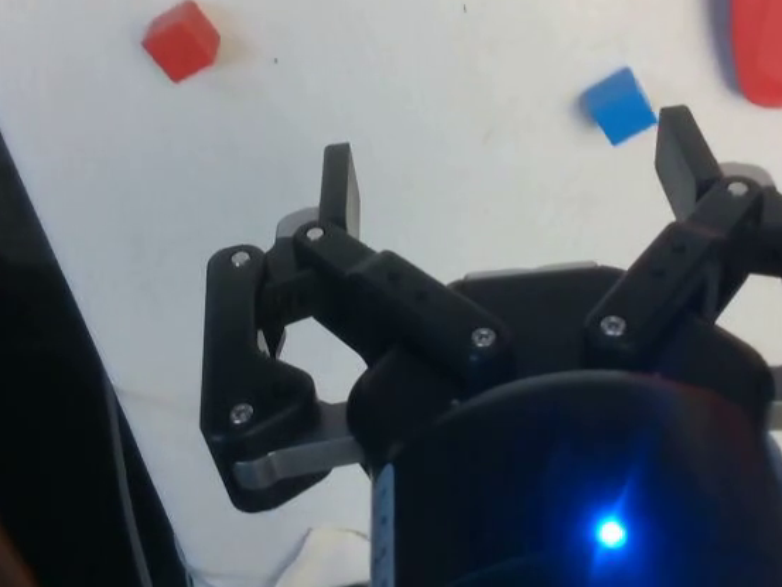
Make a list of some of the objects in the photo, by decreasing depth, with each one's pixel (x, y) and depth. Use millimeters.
1. blue cube: [618, 105]; 498 mm
2. red cube: [181, 40]; 471 mm

